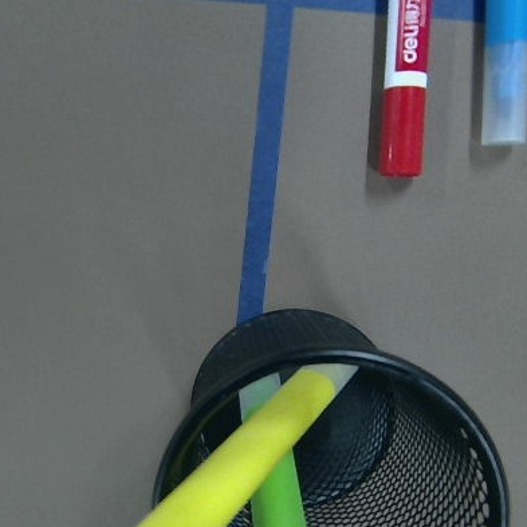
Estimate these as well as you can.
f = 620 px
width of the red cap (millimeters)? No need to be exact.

14

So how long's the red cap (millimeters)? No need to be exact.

32

